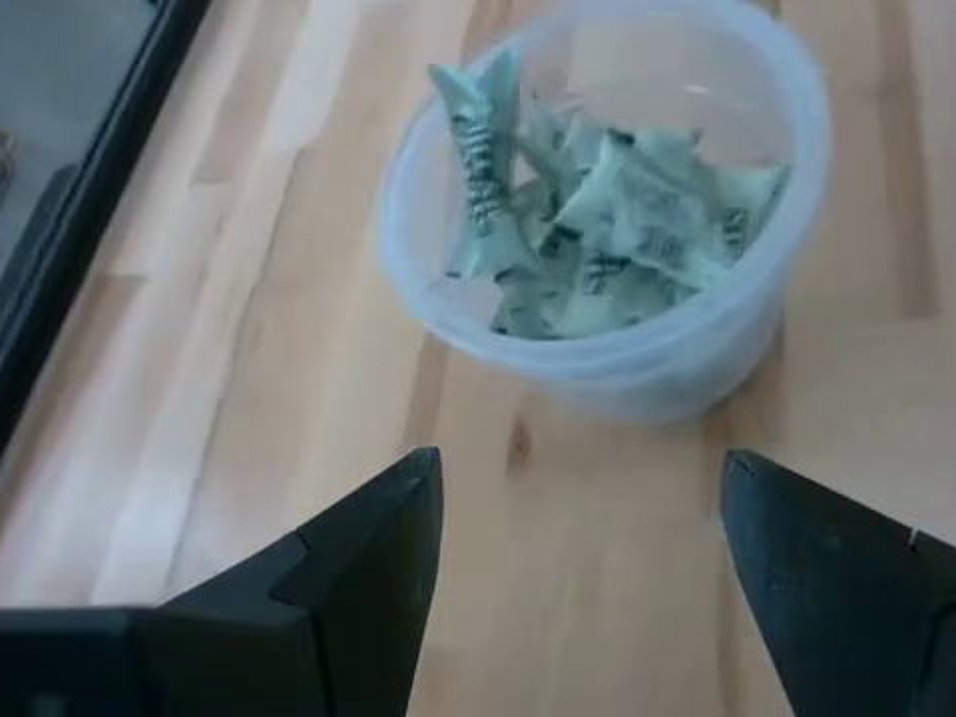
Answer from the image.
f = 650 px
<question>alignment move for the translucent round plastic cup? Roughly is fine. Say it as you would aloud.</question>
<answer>two centimetres to the right and seven centimetres up</answer>
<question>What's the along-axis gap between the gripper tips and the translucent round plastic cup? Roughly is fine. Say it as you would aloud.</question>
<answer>nine centimetres</answer>
